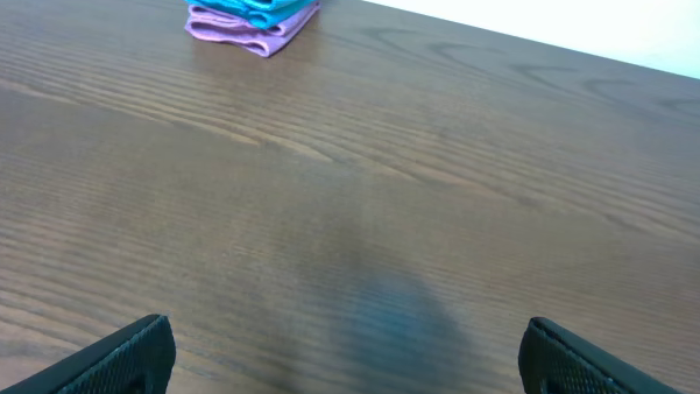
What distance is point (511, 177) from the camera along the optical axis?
0.35m

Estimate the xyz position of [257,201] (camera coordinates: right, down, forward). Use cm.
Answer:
(-6.8, 0.3, 27.9)

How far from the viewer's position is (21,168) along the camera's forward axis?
263mm

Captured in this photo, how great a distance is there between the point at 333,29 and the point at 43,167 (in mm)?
351

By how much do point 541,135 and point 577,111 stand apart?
0.291 ft

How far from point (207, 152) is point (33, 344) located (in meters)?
0.17

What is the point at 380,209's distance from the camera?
293 mm

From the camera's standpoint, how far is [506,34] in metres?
0.57

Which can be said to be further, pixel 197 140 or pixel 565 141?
pixel 565 141

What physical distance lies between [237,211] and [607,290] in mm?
277

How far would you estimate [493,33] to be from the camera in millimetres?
562

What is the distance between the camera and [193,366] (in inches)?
7.79

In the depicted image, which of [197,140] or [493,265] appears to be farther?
[197,140]

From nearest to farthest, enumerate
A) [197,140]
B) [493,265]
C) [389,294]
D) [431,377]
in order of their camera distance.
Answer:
[431,377], [389,294], [493,265], [197,140]

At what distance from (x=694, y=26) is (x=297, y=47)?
561 mm

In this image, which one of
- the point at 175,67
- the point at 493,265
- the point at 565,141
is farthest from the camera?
the point at 565,141

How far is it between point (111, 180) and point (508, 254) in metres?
0.30

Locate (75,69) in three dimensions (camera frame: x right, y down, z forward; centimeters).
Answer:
(-25.6, -11.9, 34.6)

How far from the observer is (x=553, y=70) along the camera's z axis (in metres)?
0.51

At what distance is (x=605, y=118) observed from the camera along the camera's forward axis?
44.7 centimetres

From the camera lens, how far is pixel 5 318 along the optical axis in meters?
0.20

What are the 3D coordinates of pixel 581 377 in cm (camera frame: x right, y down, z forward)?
(4.4, 3.4, 7.2)

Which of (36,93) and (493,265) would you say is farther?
(36,93)
